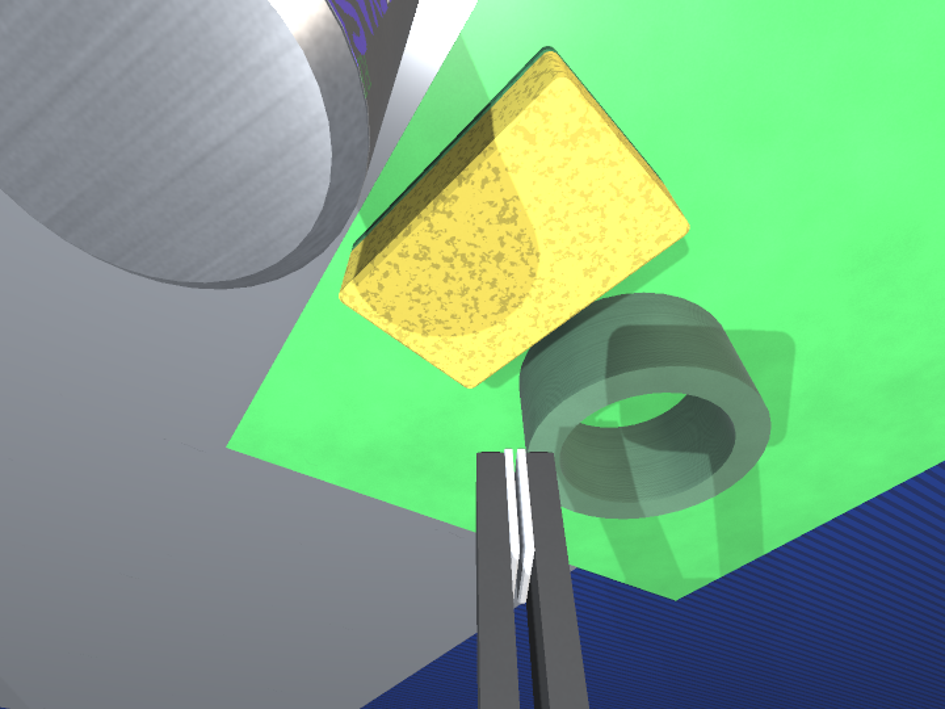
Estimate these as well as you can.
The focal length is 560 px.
[INFO] sensor-to-sponge distance (inches): 7.2
[INFO] the point at (376, 370) left/right of gripper: left
[INFO] the can left-right relation to gripper: left
[INFO] the point at (227, 562) offset from gripper (L/R) (inches; positive means right): -7.2
[INFO] the roll of tape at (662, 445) forward offset from the gripper tips along the gripper's axis (inches): 4.2
